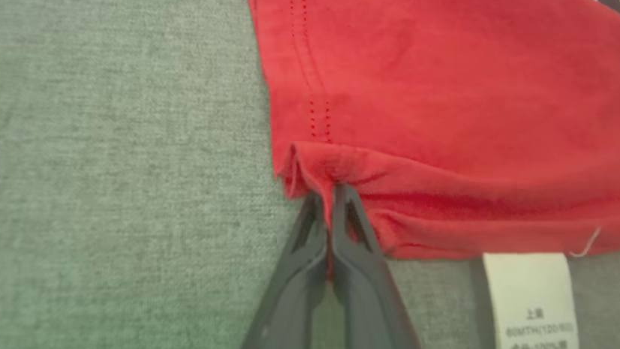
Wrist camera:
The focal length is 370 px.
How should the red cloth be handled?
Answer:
Pinch it gently near its edge and move it slowly so it doesn't bunch up or snag.
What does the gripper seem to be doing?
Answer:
Pinching the edge of some fabric
closer one? pixel (189, 209) / pixel (607, 1)
Answer:
pixel (189, 209)
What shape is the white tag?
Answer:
Roughly rectangular
is the white care label at (531, 314) further away than 18 cm from cam
Answer yes or no.
Answer:
no
